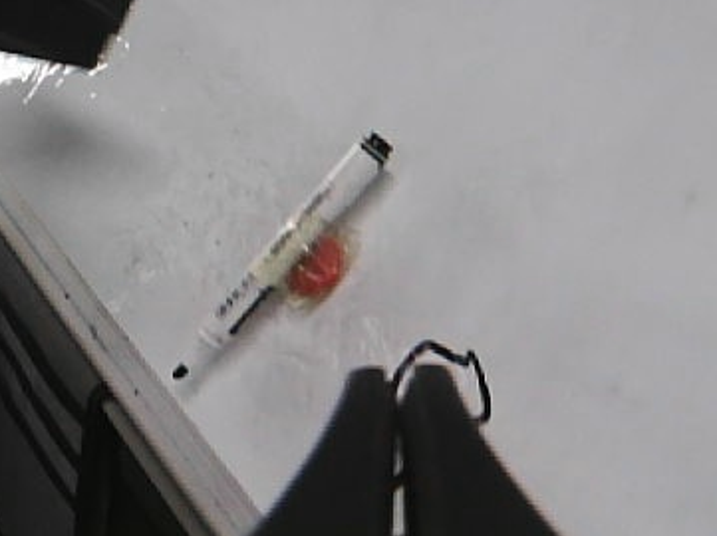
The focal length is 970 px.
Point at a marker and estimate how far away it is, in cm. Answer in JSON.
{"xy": [362, 165], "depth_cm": 44.4}
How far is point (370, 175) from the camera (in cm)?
44.0
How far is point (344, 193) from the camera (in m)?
0.44
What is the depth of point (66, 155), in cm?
54.8
